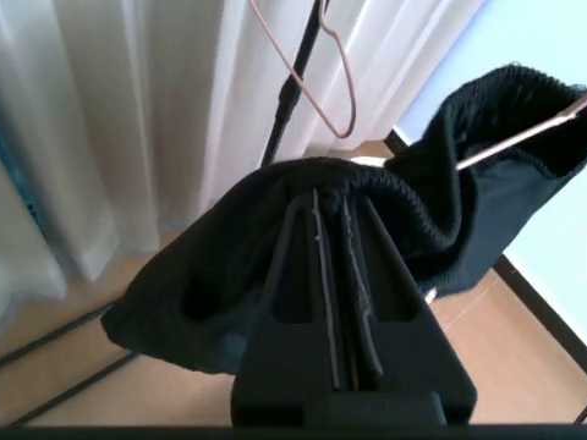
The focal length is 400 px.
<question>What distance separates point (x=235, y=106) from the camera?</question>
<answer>95.2 cm</answer>
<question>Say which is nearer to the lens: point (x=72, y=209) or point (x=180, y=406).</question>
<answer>point (x=72, y=209)</answer>
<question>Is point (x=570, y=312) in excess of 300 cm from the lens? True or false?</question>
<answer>false</answer>
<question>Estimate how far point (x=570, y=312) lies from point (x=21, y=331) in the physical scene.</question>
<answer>174.0 cm</answer>
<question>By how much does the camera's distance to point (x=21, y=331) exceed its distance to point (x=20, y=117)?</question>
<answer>45.9 cm</answer>
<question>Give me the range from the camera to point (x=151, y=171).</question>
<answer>95.7 cm</answer>
